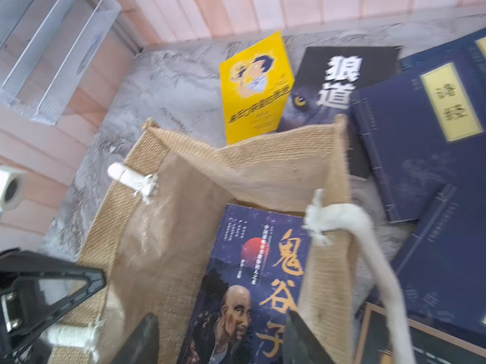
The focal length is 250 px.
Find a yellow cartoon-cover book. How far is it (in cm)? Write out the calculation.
Position in the image: (255, 74)
Endpoints: (222, 96), (293, 76)
Apparent span = √((293 - 222)² + (96 - 76)²) = 74 px
Physical span ≈ 14.5 cm
Distance = focal length · physical span / apparent span = 250 · 14.5 / 74 = 49.0 cm
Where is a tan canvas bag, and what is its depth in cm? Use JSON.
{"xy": [150, 241], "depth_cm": 26.2}
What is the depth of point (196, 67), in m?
0.63
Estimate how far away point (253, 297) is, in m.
0.29
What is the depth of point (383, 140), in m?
0.36
